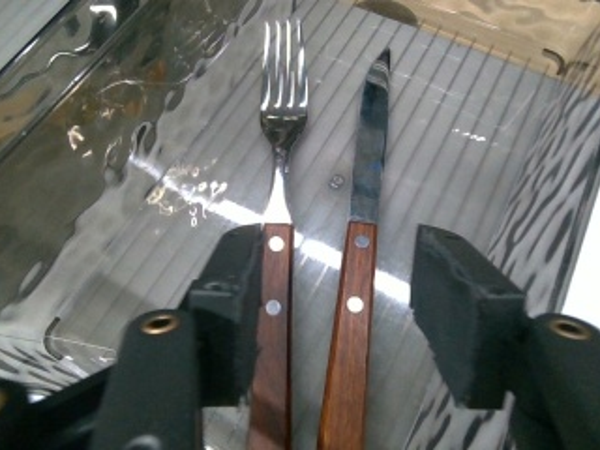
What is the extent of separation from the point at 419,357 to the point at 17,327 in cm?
15.9

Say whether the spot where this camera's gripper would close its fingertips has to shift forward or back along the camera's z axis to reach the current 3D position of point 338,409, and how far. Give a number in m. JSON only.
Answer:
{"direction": "forward", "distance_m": 0.037}

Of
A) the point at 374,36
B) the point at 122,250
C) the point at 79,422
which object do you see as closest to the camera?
the point at 79,422

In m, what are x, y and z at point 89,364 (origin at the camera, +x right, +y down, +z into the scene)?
(-0.087, 0.058, 0.167)

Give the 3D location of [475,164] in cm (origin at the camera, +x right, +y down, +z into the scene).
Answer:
(8.5, -2.9, 19.7)

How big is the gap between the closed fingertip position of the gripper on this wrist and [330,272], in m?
0.067

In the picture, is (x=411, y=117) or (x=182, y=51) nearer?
(x=182, y=51)

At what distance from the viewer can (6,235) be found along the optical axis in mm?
128

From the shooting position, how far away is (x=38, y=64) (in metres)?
0.134

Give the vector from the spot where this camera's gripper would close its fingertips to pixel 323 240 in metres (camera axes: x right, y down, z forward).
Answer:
(0.002, 0.001, 0.070)

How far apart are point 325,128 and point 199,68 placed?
65mm

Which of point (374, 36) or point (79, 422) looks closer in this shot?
point (79, 422)

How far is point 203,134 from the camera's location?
0.667 ft

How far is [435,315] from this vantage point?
8.7 centimetres

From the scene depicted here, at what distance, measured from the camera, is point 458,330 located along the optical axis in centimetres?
7.7

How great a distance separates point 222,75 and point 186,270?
0.318ft

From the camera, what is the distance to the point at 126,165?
0.167 metres

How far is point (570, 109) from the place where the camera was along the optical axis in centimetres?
16.7

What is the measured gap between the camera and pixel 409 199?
19.0 centimetres

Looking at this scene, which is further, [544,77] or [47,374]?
[544,77]

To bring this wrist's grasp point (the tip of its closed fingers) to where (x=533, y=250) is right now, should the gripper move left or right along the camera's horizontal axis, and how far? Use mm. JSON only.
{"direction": "right", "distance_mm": 66}

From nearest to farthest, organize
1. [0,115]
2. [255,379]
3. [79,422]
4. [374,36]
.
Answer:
[79,422]
[0,115]
[255,379]
[374,36]

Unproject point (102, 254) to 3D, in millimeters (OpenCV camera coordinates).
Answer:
(-89, 13, 182)

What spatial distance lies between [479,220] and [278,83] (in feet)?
0.394

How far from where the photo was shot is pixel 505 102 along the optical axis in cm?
21.0

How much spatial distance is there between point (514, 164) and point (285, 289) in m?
0.127

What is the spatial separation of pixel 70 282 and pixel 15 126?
0.069 meters
